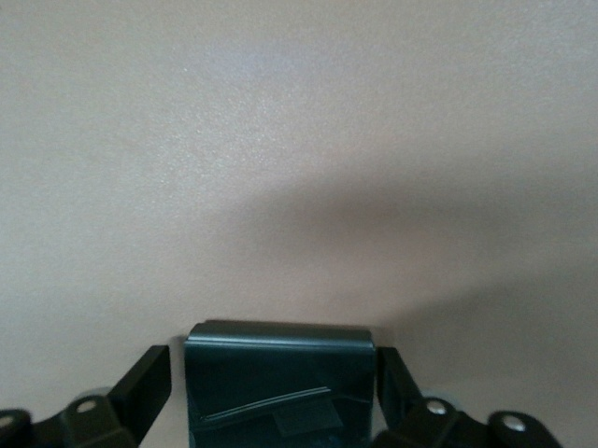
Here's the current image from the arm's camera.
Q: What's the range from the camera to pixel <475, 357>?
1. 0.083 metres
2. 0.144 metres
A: 2
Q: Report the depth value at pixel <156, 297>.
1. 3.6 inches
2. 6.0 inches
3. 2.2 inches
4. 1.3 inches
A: 2
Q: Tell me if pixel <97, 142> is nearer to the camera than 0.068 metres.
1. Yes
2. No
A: 2
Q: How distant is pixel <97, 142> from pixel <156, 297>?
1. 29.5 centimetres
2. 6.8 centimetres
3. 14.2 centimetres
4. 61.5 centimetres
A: 2
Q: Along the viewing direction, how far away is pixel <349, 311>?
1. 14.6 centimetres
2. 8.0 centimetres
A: 1
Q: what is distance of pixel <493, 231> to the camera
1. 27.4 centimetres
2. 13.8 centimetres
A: 2
